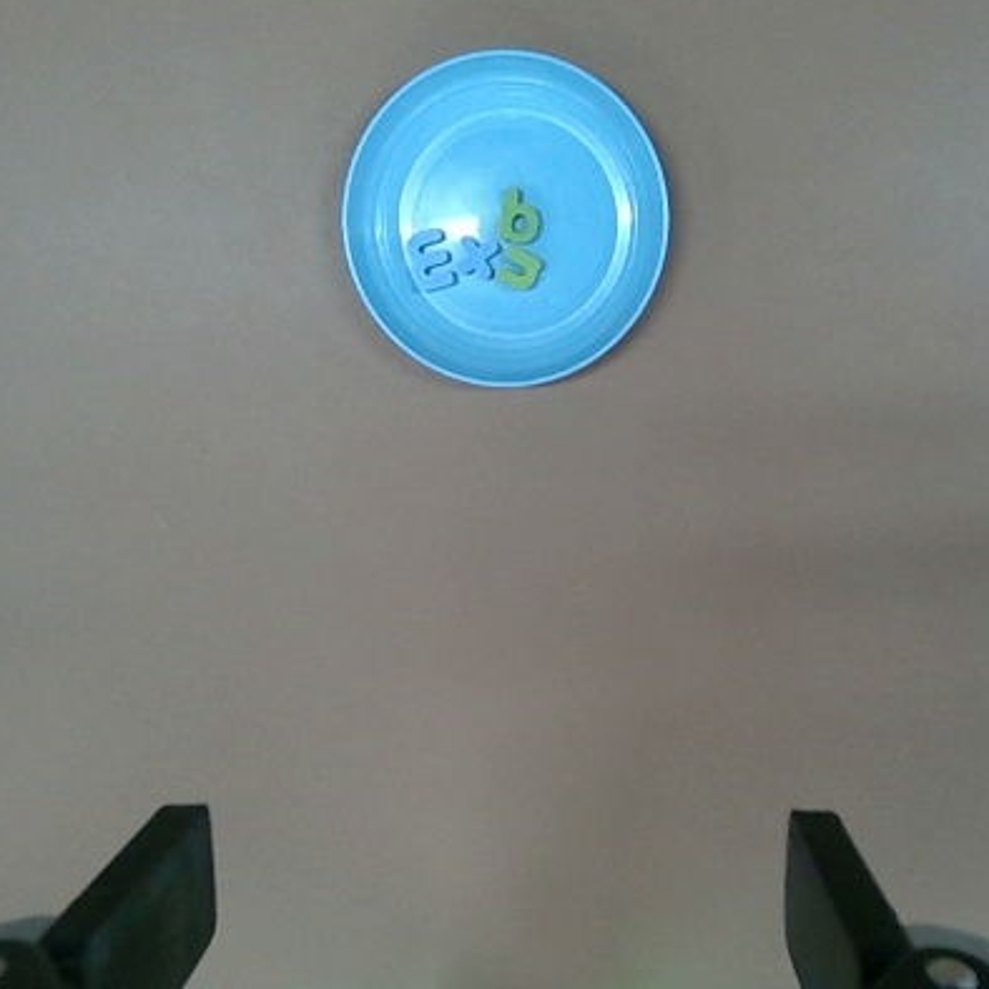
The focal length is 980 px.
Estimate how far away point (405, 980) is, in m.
0.723
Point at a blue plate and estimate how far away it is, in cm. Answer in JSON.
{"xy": [503, 139], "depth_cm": 59.9}
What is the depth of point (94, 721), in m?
0.688
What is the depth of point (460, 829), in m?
0.698
